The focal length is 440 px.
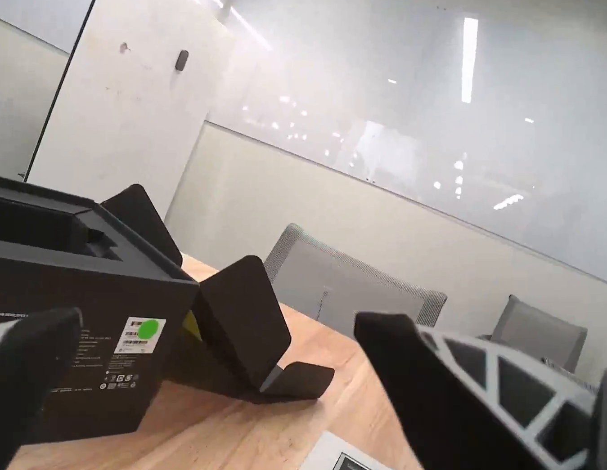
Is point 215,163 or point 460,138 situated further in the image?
point 215,163

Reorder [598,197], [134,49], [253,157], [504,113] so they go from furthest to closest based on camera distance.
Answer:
[253,157], [504,113], [598,197], [134,49]

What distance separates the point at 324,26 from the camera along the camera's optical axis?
2910 millimetres

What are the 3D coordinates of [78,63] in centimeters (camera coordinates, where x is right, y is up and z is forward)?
(-106.0, 82.8, 188.0)

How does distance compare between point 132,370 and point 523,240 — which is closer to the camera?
point 132,370

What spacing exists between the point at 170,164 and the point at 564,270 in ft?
7.92

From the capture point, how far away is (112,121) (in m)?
2.22

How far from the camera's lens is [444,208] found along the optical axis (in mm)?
2653

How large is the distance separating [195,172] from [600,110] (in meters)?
2.57

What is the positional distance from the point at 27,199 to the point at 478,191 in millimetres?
2571

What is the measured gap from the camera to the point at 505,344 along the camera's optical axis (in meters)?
2.35

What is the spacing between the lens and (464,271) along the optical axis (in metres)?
2.60

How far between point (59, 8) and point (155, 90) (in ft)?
2.31

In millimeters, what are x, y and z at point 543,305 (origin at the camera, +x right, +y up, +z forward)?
(1302, -386, 2455)

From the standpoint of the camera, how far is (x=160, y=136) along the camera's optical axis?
262.8 cm

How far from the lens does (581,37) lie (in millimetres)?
2487

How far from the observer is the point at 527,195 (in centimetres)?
253.5

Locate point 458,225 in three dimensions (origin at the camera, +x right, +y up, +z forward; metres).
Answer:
(0.901, 0.052, 2.631)

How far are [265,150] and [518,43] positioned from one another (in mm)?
1682

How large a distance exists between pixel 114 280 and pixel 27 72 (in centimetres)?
215.4

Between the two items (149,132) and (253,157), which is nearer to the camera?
(149,132)

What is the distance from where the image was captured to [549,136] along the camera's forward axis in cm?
251.9

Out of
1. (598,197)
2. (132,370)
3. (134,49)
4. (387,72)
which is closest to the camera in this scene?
(132,370)
